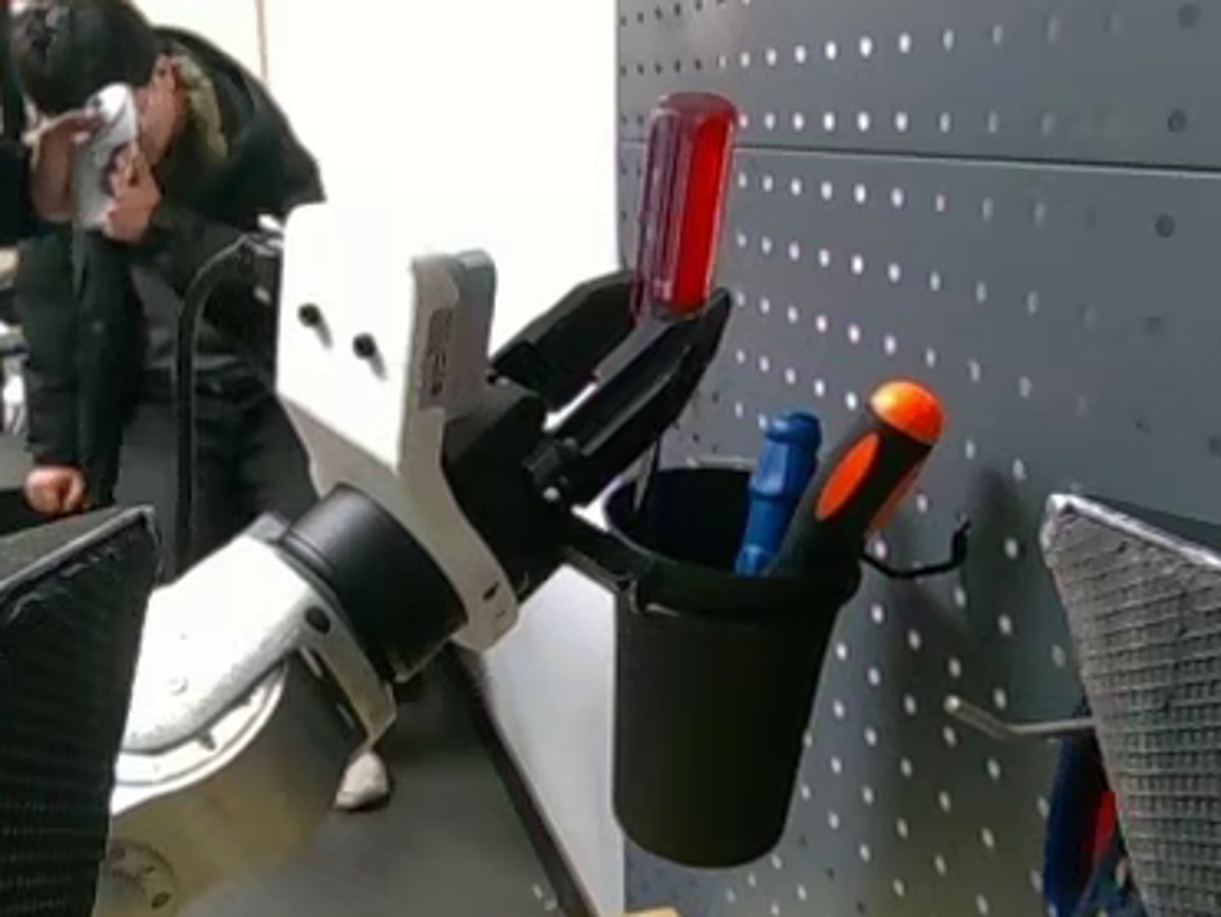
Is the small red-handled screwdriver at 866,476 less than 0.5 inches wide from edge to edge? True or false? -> False.
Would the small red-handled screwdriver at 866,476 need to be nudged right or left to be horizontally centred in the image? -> Left.
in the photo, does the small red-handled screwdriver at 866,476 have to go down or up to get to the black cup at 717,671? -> Down.
